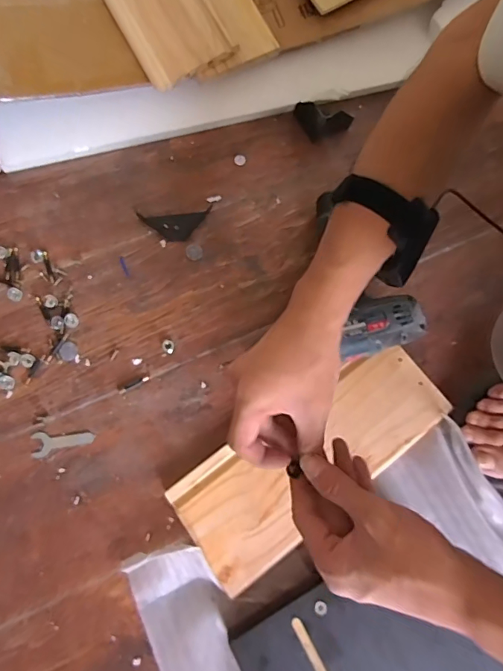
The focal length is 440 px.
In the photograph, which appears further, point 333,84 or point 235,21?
point 333,84

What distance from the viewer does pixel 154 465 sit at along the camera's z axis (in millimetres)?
481

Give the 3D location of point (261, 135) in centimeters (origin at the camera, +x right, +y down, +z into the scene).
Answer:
(1.2, -27.1, 57.5)

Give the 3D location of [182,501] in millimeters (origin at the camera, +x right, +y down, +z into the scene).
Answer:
(-72, 164, 465)

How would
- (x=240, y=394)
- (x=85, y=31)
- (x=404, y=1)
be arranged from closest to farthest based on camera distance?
(x=240, y=394) → (x=85, y=31) → (x=404, y=1)

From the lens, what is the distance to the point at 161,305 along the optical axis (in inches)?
20.27

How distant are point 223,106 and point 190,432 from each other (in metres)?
0.40

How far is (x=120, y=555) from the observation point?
0.46m

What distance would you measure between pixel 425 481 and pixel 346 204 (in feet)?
1.02

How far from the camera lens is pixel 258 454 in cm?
36.7

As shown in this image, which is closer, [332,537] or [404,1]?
[332,537]

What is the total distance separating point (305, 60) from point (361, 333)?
1.181ft

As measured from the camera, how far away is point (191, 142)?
0.56m

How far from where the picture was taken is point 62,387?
18.97 inches

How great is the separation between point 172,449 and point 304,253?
272 mm

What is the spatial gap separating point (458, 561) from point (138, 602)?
301mm

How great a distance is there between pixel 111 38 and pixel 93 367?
39.6 cm

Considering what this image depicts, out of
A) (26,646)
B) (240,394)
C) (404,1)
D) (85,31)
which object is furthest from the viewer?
(404,1)

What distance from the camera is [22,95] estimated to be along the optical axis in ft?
1.46

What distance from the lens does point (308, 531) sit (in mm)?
360

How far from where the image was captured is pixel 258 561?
0.47m

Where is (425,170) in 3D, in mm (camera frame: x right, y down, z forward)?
(124, -121, 326)

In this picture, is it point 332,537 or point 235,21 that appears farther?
point 235,21
